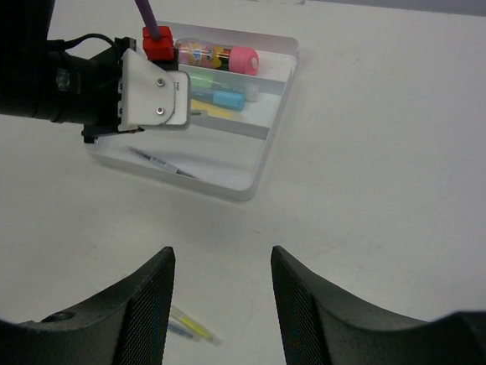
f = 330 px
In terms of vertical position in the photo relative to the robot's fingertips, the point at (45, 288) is further down.
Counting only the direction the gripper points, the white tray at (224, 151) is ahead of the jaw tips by 28.9 cm.
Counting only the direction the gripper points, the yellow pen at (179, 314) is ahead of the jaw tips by 7.9 cm.
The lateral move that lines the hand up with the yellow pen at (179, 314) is 5.7 cm left.
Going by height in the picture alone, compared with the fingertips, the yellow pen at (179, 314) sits lower.
